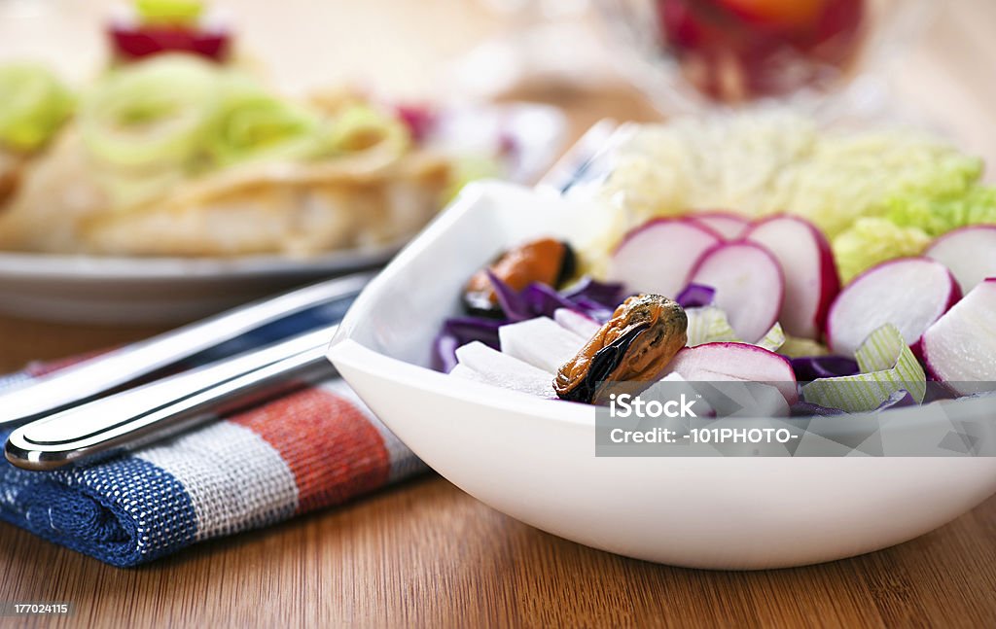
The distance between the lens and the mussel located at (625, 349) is 0.379 m.
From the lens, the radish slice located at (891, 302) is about 0.422 m away.
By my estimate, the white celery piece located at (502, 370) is 0.395 m from the camera.
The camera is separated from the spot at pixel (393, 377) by 0.374 m.
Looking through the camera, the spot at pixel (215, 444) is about 0.432 m away.
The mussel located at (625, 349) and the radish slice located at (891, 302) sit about 0.084 m from each other.
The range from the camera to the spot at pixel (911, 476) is 0.357 m.
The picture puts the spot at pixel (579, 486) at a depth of 0.365 m.
